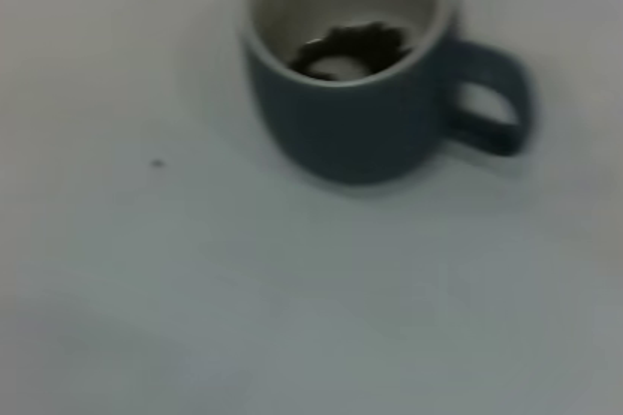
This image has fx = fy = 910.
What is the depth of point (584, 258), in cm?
39.3
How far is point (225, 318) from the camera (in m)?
0.411
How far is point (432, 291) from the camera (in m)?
0.399
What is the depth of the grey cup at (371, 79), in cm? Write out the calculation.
Actual size ≈ 11.1 cm
Edges: (249, 79), (527, 79)
Size in pixels = 527 - 249 = 278 px
Depth = focal length · actual size / size in pixels = 910 · 11.1 / 278 = 36.3 cm
